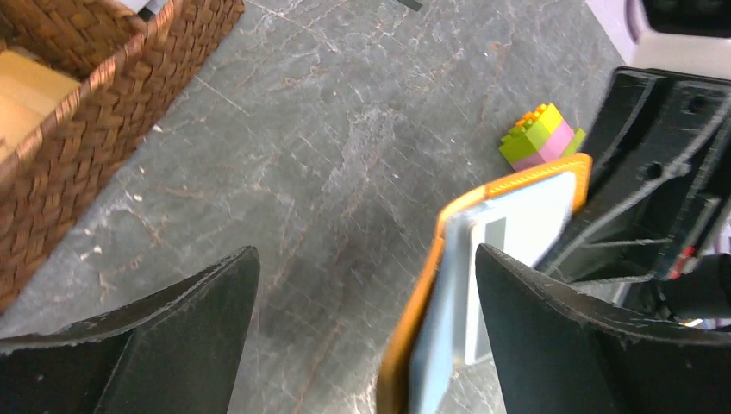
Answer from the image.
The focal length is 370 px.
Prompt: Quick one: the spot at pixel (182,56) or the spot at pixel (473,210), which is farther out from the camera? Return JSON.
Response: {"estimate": "spot at pixel (182,56)"}

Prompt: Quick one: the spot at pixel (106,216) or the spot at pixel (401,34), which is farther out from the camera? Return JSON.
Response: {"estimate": "spot at pixel (401,34)"}

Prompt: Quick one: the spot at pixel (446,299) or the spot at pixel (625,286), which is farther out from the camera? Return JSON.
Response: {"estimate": "spot at pixel (625,286)"}

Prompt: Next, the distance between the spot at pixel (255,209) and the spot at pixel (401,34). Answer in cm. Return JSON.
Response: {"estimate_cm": 20.7}

